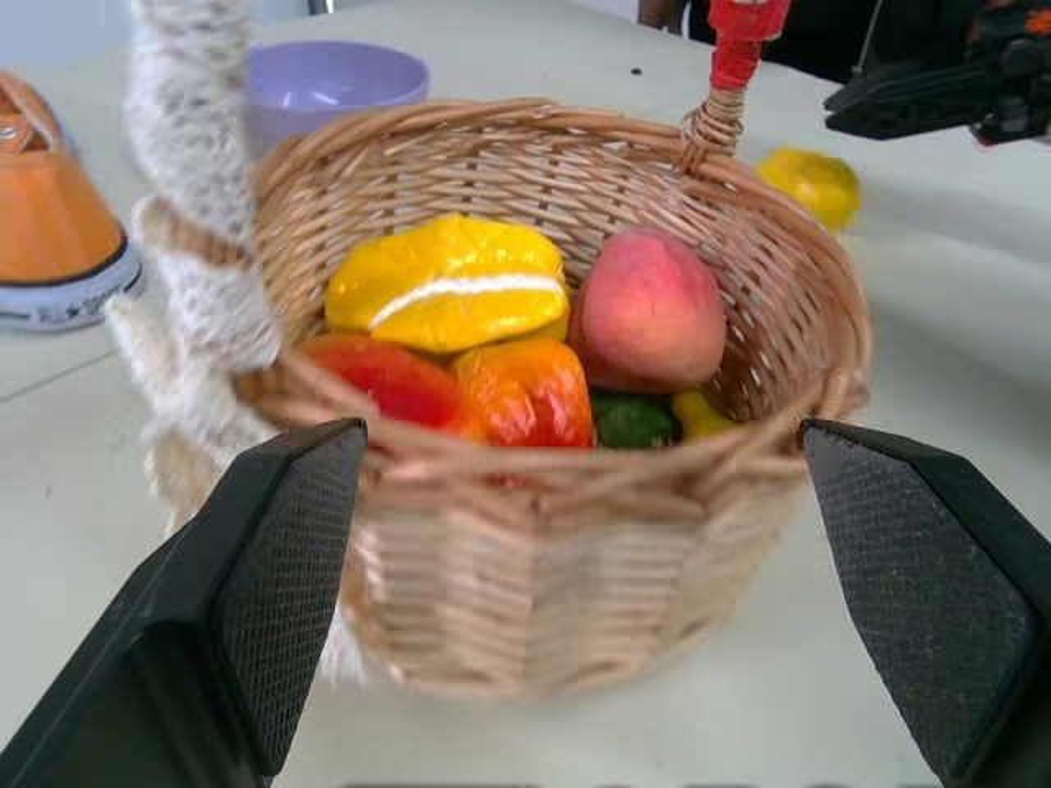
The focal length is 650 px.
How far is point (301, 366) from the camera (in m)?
0.136
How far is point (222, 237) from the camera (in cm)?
11.3
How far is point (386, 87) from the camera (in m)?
0.456
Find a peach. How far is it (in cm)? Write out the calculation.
Location: (647, 327)
Opposite edges: (639, 392), (660, 234)
Size in pixels = √((660 - 639)² + (392 - 234)²) = 159 px
Actual size ≈ 6.0 cm
Distance from the camera = focal length × actual size / size in pixels = 650 × 6.0 / 159 = 24.5 cm
